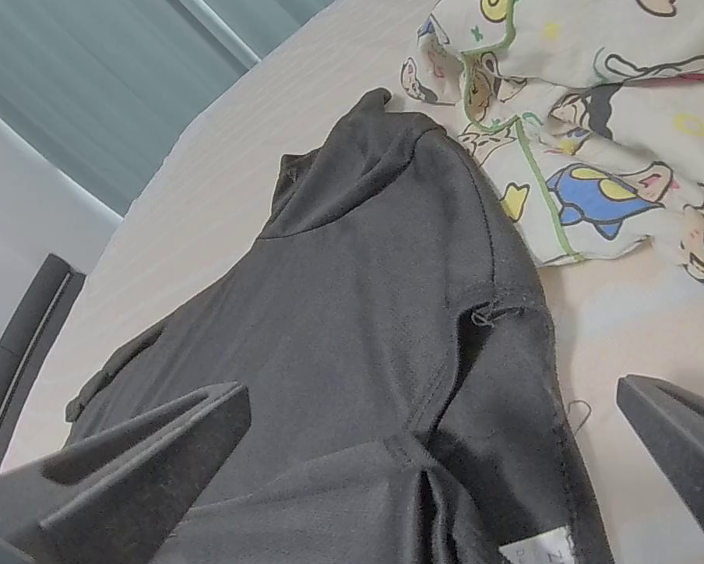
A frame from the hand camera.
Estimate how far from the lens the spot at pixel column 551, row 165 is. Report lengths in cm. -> approximately 15.0 cm
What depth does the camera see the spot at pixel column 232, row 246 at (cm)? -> approximately 41.5 cm
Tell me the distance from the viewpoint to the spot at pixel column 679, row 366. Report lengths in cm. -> approximately 10.3 cm
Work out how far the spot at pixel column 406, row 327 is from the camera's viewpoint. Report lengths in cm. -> approximately 18.9 cm
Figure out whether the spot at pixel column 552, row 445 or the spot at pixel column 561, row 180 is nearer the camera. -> the spot at pixel column 552, row 445
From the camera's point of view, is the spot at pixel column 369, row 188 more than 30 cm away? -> no
